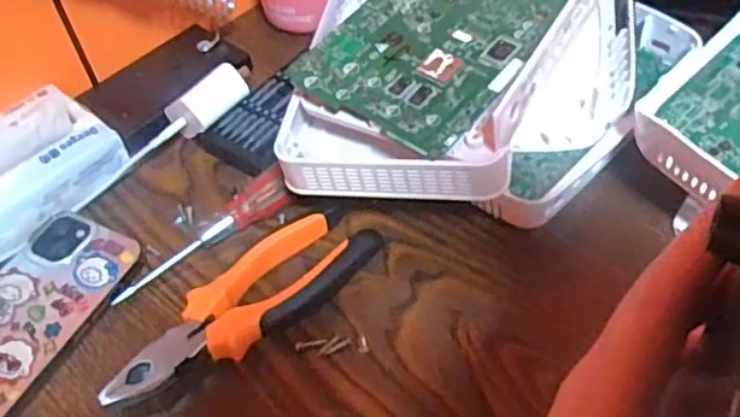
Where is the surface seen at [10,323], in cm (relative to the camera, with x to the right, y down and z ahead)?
(-19.2, 6.1, 37.1)

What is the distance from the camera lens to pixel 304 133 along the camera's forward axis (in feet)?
1.32

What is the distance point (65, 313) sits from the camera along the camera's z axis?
37.5 cm

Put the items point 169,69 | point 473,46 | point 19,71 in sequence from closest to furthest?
point 473,46 < point 19,71 < point 169,69

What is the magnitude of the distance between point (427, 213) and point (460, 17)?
0.11 meters

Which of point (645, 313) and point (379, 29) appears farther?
point (379, 29)

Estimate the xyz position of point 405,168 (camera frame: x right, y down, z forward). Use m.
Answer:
(0.018, -0.020, 0.352)

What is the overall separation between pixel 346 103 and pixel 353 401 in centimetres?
14.9

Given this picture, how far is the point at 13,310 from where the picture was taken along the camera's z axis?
377 millimetres

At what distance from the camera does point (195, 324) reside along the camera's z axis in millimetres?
357

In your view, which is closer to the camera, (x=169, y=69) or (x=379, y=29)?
(x=379, y=29)

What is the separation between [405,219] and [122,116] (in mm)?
209

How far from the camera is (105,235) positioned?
0.41 metres

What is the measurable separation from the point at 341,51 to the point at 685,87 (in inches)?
7.44

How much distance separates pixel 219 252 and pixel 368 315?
96 millimetres

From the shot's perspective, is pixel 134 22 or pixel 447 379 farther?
pixel 134 22

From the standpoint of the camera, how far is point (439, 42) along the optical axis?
1.260 ft

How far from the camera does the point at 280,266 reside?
1.269 feet

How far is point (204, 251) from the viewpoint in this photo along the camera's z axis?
0.40 m

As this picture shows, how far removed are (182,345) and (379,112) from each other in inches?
5.98

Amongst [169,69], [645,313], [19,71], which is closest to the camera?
[645,313]

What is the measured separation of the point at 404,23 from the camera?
0.40 meters

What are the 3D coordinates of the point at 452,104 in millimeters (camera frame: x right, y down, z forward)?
(42, -53, 359)
